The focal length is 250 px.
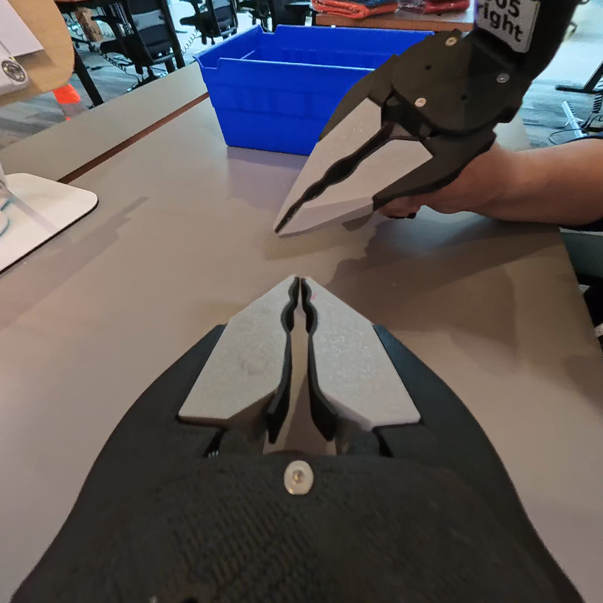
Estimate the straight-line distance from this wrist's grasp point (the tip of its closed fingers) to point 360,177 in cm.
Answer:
7.2

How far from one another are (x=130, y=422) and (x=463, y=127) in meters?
0.199

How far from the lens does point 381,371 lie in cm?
7.8

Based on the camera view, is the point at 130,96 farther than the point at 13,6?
Yes

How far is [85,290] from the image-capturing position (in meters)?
0.227

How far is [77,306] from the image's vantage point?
0.715 feet

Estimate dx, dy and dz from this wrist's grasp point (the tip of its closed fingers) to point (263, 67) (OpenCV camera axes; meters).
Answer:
(-0.043, -0.252, 0.135)

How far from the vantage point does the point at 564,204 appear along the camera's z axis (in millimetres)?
251

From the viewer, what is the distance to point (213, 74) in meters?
0.308

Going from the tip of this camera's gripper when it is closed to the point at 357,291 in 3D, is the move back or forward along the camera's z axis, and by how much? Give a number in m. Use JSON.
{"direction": "forward", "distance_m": 0.072}

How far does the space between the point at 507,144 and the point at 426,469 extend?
51.6cm

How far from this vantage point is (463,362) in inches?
7.35

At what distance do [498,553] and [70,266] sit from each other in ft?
1.099

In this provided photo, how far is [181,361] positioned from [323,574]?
0.205ft

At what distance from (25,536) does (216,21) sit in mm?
4085

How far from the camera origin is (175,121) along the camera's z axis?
17.53 inches

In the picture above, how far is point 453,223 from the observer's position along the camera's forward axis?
11.00 inches

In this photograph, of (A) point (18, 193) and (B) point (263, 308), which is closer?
(B) point (263, 308)

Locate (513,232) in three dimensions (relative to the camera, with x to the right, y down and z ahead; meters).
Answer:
(0.226, -0.074, 0.270)

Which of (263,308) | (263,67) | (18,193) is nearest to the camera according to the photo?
(263,308)

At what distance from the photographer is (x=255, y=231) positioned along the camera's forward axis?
0.273 metres

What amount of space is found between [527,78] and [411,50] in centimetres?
6.7

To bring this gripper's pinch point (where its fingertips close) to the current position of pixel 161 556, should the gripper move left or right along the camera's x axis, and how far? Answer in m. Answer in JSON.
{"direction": "left", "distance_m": 0.022}

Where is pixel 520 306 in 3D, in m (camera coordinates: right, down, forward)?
(0.186, 0.004, 0.215)

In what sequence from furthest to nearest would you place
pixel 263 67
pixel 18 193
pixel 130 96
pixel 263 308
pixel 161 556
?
pixel 130 96 → pixel 18 193 → pixel 263 67 → pixel 263 308 → pixel 161 556

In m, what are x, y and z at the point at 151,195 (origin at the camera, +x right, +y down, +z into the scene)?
(-0.186, -0.131, 0.314)

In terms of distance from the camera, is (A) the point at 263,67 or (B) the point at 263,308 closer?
(B) the point at 263,308
